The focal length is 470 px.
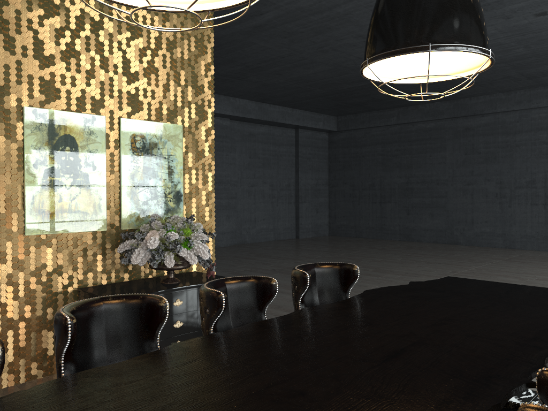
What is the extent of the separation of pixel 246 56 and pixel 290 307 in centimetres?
538

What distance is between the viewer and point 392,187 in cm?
1576

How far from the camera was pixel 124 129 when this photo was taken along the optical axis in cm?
457

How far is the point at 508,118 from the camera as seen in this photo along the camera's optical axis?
43.3 feet

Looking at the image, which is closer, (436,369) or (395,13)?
(436,369)

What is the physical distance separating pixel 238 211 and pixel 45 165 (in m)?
10.7

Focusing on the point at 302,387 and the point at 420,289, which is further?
the point at 420,289

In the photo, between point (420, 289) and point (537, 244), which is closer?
point (420, 289)

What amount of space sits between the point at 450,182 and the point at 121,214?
11970 millimetres

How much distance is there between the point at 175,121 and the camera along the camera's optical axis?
5024mm

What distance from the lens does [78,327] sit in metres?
2.02

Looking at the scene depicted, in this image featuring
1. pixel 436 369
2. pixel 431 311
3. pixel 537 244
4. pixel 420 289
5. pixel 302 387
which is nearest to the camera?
pixel 302 387

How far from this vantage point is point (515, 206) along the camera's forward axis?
1311cm

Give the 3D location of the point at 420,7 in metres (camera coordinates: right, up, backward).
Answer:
(0.64, 0.84, -2.05)

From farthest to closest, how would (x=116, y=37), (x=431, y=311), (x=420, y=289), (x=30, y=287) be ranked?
1. (x=116, y=37)
2. (x=30, y=287)
3. (x=420, y=289)
4. (x=431, y=311)

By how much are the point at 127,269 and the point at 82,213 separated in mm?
723

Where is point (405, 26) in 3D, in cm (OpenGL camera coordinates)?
(58, 76, -207)

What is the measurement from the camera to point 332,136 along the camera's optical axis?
17461 mm

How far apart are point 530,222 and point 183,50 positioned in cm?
1129

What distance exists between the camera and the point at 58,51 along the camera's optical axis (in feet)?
13.6

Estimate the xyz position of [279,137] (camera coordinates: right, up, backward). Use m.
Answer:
(0.17, 2.13, -15.95)

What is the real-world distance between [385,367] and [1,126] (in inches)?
140

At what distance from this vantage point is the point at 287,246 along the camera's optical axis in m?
14.1
